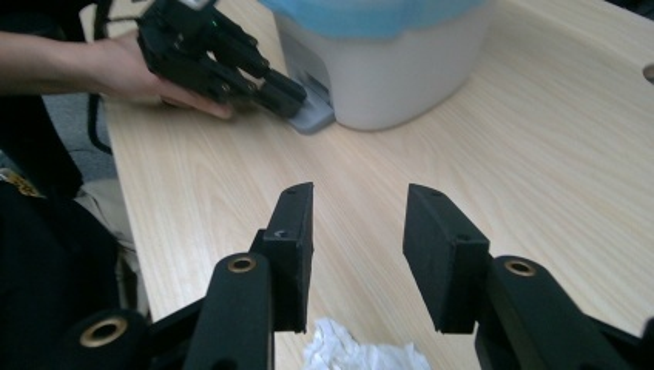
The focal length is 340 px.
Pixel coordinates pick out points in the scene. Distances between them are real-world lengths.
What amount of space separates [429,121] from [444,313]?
0.881 feet

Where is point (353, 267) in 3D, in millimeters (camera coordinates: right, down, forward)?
(20, 58, 238)

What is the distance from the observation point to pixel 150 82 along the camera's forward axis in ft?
0.92

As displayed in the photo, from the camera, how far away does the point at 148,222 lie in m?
0.27

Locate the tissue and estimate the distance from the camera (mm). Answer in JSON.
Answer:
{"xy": [363, 355], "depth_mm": 204}

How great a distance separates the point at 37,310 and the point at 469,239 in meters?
0.30

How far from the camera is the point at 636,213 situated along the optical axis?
249 mm

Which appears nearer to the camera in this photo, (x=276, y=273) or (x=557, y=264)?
(x=276, y=273)

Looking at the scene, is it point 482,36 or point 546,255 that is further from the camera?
point 482,36

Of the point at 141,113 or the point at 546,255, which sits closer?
the point at 546,255

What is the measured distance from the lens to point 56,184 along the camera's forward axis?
1.690 ft

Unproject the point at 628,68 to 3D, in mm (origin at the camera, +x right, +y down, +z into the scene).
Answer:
(314, -122, 345)

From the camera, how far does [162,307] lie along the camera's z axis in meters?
0.23

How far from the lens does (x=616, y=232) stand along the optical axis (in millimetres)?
241

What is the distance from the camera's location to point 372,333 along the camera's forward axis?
8.35 inches

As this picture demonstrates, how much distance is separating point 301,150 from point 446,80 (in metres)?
0.15

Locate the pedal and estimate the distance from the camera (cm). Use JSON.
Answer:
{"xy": [313, 116], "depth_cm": 31.4}

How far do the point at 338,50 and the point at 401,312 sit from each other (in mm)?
187

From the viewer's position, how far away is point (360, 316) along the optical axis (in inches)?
8.60
